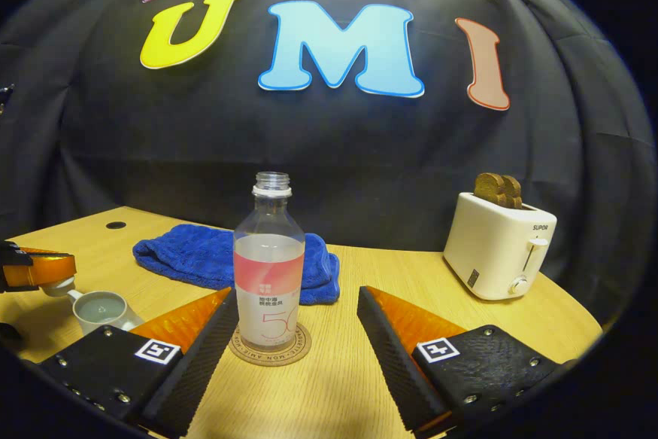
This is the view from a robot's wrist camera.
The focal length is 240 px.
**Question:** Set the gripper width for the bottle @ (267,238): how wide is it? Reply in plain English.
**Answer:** The width across the bottle @ (267,238) works out to 5.2 cm.

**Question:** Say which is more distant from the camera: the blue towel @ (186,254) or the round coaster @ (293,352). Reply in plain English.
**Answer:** Out of the blue towel @ (186,254) and the round coaster @ (293,352), the one further from the camera is the blue towel.

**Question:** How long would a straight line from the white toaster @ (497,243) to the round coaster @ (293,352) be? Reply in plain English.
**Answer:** From the white toaster @ (497,243) to the round coaster @ (293,352) it is 28.6 cm.

